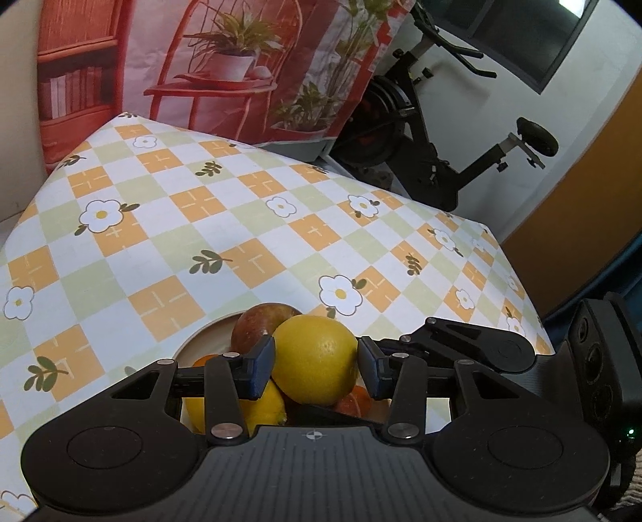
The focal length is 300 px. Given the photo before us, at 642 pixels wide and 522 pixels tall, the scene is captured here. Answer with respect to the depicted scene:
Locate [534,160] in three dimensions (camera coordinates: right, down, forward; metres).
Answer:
(0.881, -0.446, 0.910)

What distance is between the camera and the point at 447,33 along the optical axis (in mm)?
1058

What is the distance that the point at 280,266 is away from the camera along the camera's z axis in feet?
1.10

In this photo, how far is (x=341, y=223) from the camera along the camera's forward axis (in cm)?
43.4

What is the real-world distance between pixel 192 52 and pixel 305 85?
18.96 inches

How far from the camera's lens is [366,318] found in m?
0.34

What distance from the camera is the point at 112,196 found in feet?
0.97

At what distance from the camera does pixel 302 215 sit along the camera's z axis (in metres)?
0.41

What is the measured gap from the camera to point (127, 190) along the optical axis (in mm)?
311

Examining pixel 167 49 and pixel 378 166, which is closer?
pixel 167 49

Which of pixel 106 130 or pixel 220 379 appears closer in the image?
pixel 220 379

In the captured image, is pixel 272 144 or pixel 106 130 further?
pixel 272 144

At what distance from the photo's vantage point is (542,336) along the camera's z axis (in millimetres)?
480

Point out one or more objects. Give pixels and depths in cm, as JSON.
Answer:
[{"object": "fruit plate", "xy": [208, 333], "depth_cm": 22.9}, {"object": "big yellow lemon", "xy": [315, 359], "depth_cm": 14.5}, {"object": "checkered counter", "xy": [201, 224], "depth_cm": 32.8}]

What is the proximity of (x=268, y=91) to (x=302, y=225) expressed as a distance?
2.320 feet

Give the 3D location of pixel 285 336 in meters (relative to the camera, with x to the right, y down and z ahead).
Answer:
(-0.016, 0.034, 0.157)

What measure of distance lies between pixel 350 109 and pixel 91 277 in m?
1.29

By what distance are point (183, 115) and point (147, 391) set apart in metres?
0.84
